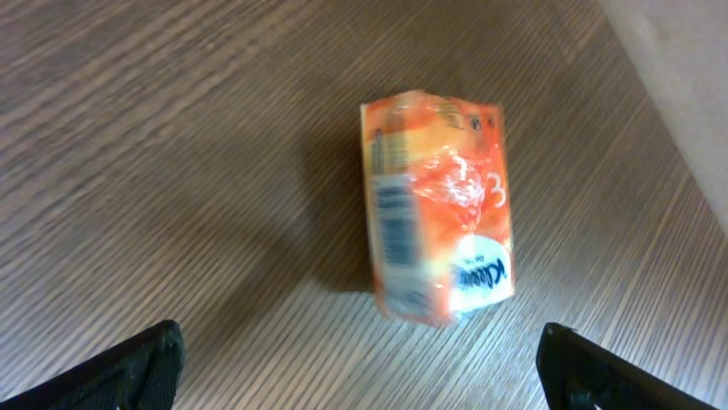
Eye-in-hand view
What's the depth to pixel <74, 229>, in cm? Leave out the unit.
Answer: 10.2
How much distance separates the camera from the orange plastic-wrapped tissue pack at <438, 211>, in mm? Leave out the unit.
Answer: 117
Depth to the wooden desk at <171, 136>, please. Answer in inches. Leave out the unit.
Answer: 4.4
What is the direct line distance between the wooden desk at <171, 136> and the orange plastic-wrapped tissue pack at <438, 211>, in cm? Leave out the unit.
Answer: 8.6
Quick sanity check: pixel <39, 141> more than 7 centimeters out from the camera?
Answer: Yes
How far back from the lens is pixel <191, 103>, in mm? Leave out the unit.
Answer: 115
